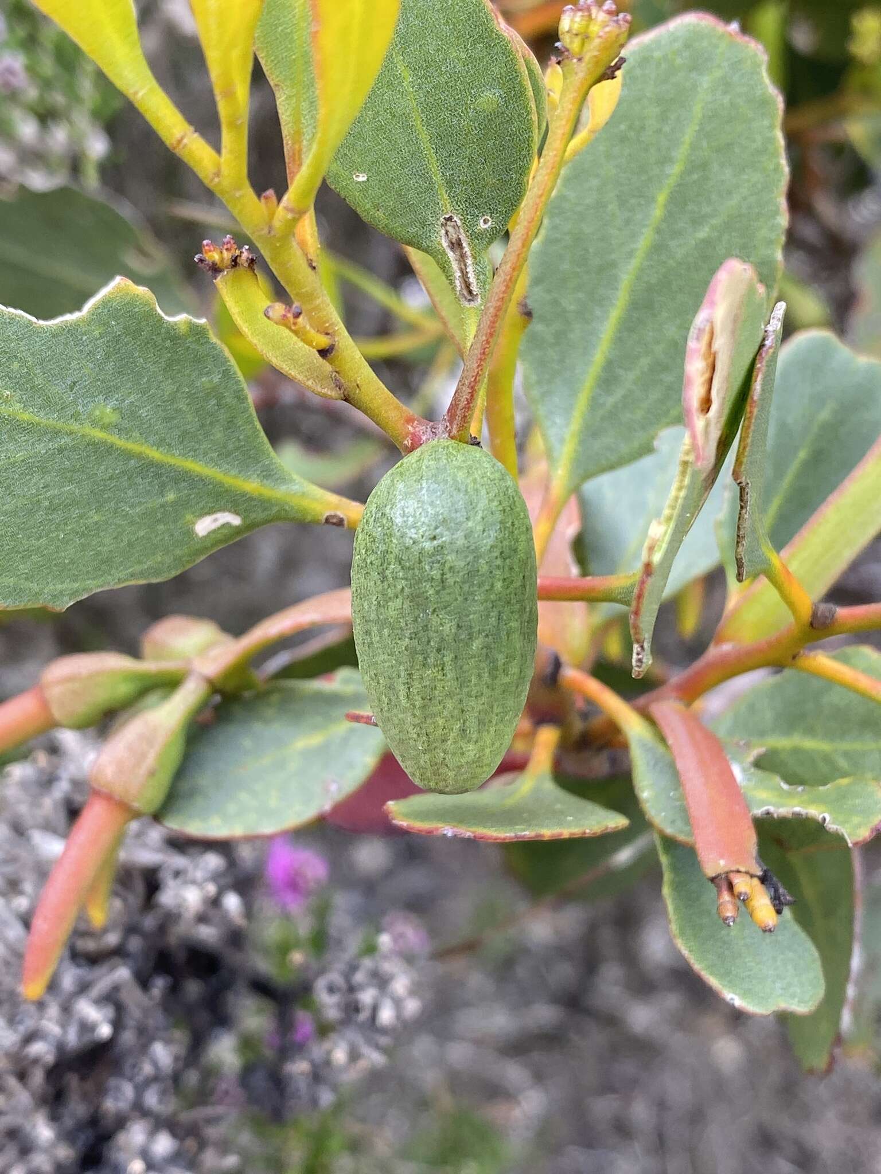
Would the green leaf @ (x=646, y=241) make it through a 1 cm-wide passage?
no
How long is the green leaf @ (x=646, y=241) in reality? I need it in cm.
5.0
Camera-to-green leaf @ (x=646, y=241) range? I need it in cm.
14.2
